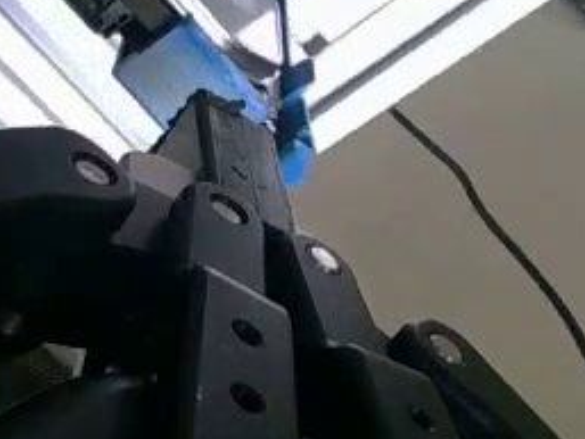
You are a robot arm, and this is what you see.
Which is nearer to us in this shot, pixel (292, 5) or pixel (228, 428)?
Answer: I'd say pixel (228, 428).
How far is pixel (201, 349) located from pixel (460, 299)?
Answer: approx 1.446 m
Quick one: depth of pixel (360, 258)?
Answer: 1.421 m from the camera.
